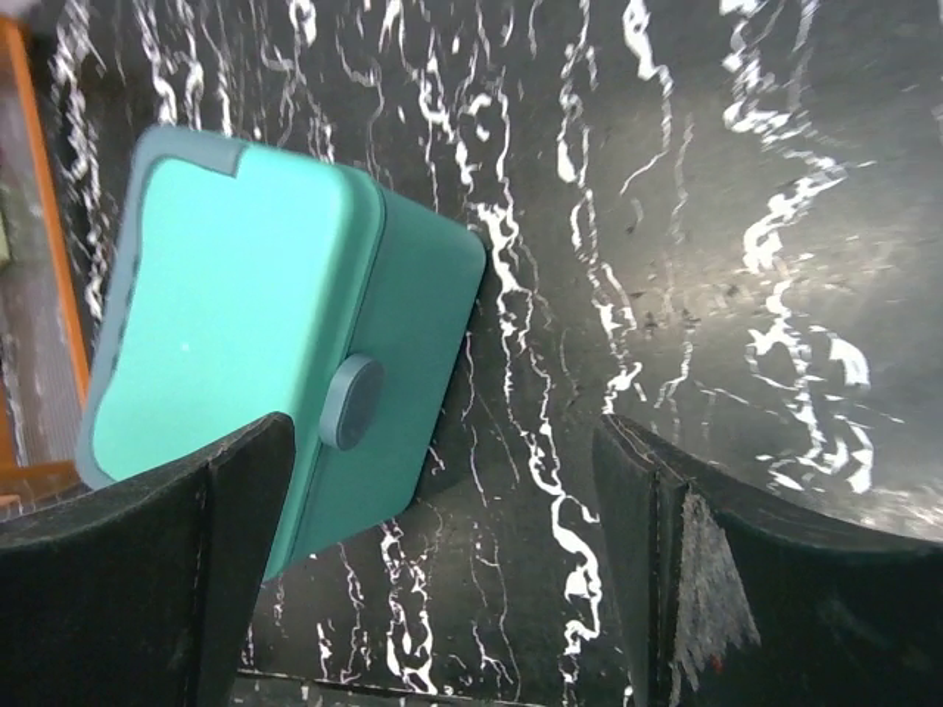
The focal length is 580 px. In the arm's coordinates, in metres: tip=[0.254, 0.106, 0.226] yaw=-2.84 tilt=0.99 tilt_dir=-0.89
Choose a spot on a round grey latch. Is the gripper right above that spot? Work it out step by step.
Round grey latch: at (354, 401)
Spot straight below the gripper: (631, 392)
Error right in the picture ≈ -0.101 m
Error up in the picture ≈ -0.001 m
Picture right, in the arm's axes = (cos(yaw), sin(yaw)) = (cos(-2.84), sin(-2.84)) = (-0.955, -0.297)
Picture up, in the arm's axes = (-sin(yaw), cos(yaw)) = (0.297, -0.955)
Move = error right * picture right + error up * picture up = -0.101 * (-0.955, -0.297) + (-0.001) * (0.297, -0.955) = (0.096, 0.031) m
Target = tip + move = (0.254, 0.106) + (0.096, 0.031) = (0.350, 0.137) m
Distance to move = sqrt(0.096^2 + 0.031^2) = 0.101 m
Lined up (within 0.02 m)? 0.101 >= 0.02, so no
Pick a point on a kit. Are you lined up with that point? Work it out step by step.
Kit: at (236, 354)
Spot straight below the gripper: (631, 392)
Error right in the picture ≈ -0.148 m
Error up in the picture ≈ 0.021 m
Picture right, in the arm's axes = (cos(yaw), sin(yaw)) = (cos(-2.84), sin(-2.84)) = (-0.955, -0.297)
Picture up, in the arm's axes = (-sin(yaw), cos(yaw)) = (0.297, -0.955)
Move = error right * picture right + error up * picture up = -0.148 * (-0.955, -0.297) + 0.021 * (0.297, -0.955) = (0.148, 0.024) m
Target = tip + move = (0.254, 0.106) + (0.148, 0.024) = (0.402, 0.130) m
Distance to move = sqrt(0.148^2 + 0.024^2) = 0.150 m
Lined up (within 0.02 m)? 0.150 >= 0.02, so no
